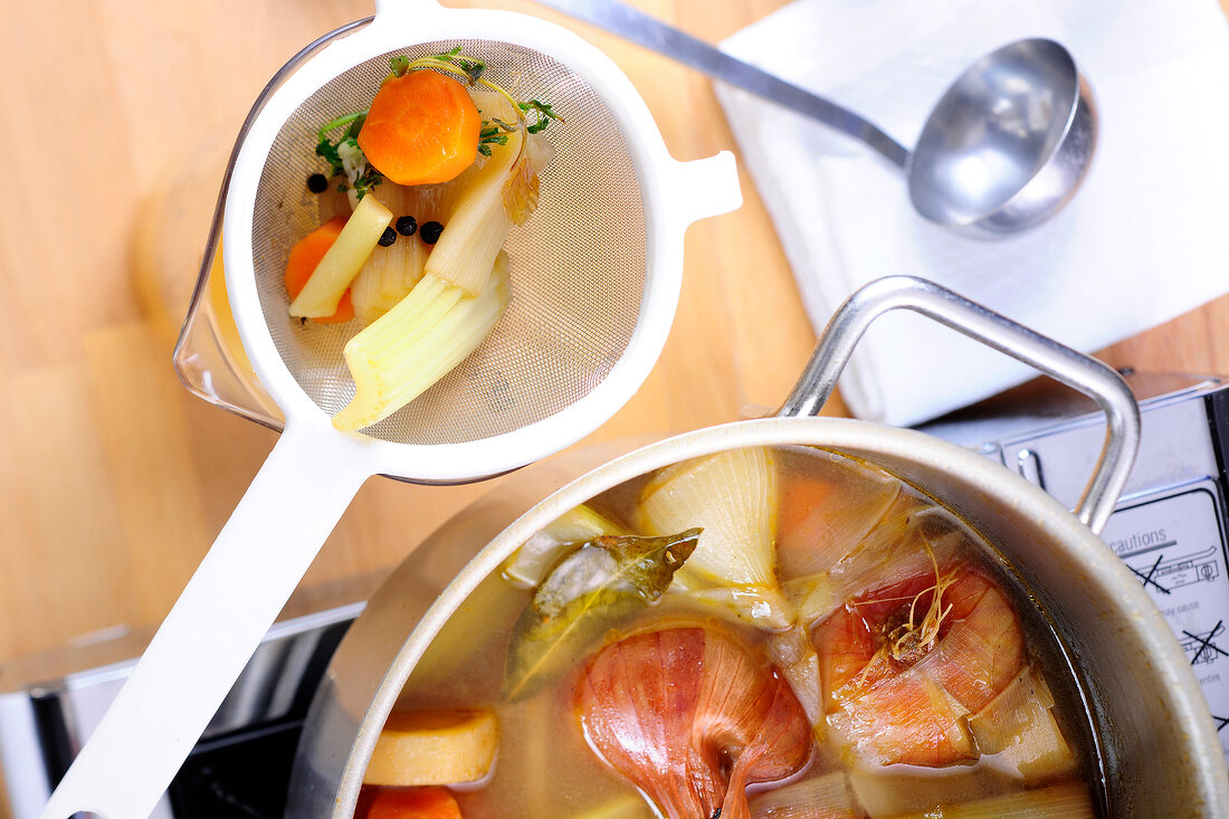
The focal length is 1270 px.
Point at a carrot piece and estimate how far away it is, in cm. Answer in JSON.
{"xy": [420, 129], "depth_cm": 39.1}
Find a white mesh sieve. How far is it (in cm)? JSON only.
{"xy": [543, 262], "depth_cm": 45.3}
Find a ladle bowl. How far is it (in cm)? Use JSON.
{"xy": [1004, 142], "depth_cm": 55.0}
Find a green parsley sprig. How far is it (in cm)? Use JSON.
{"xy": [402, 65], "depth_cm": 40.5}
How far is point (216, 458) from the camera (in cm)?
50.8
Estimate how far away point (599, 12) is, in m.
0.503
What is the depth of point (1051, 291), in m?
0.561
